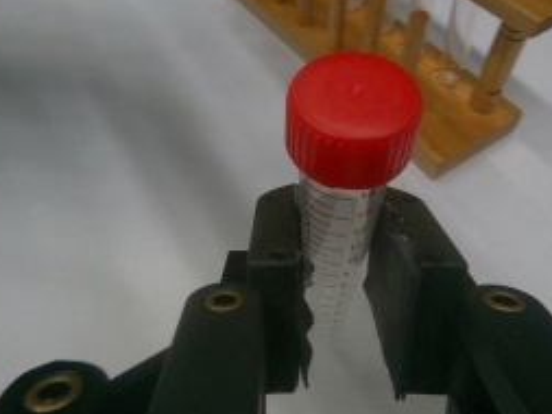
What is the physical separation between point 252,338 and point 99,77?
281 millimetres

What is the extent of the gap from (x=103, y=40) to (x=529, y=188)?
0.926 feet

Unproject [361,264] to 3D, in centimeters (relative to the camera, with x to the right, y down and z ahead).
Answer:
(1.7, 1.2, 9.5)

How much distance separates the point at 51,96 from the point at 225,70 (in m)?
0.108

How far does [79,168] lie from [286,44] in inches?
6.10

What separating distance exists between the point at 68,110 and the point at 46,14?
10.5cm

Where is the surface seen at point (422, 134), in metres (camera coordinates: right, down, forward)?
(0.078, -0.039, 0.251)

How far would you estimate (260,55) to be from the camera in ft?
1.027

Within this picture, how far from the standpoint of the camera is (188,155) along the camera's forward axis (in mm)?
264

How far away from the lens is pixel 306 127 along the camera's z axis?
6.1 cm

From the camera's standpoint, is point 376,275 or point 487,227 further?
point 487,227

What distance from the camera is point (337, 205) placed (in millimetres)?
77

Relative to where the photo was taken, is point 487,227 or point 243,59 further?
point 243,59

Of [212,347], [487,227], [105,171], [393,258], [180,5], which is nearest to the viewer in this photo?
[212,347]

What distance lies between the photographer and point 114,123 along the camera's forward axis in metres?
0.279

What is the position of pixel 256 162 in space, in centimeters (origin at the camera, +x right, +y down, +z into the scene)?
(-1.0, -2.5, 26.1)

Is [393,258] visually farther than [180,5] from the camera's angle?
No

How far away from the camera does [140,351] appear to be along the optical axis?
0.666ft

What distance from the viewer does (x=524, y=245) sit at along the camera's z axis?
0.230 m

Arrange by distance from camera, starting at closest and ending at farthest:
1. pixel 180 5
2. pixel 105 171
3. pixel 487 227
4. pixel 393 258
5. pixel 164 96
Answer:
1. pixel 393 258
2. pixel 487 227
3. pixel 105 171
4. pixel 164 96
5. pixel 180 5

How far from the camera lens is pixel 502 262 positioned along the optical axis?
0.225 metres

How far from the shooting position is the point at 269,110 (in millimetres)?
284
